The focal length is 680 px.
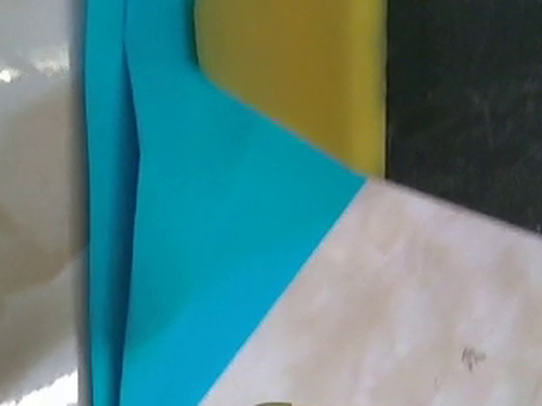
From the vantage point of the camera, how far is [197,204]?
0.12 meters

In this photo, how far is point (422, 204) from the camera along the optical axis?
16.3 cm

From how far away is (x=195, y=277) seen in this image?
12.2 centimetres

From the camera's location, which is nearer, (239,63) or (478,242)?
(239,63)

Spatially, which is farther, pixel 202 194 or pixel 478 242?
pixel 478 242

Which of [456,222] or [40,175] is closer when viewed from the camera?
[40,175]

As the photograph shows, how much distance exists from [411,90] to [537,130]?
1.6 cm

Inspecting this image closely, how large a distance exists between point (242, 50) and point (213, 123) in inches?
0.75

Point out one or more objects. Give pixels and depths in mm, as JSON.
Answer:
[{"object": "folded sheet", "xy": [214, 204], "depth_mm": 122}]

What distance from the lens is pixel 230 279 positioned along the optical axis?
0.13 m

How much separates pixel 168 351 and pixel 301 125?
0.05 m

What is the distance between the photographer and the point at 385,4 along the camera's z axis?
0.267 feet

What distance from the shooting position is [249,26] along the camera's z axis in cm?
10.1

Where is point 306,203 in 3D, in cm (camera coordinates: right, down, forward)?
(0.7, 0.0, 13.7)

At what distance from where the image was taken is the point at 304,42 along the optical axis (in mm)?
90

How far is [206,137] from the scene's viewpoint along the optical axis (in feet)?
0.39

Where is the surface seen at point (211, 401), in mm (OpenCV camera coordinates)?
(-11, 37, 129)

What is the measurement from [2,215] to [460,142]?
6.5 centimetres
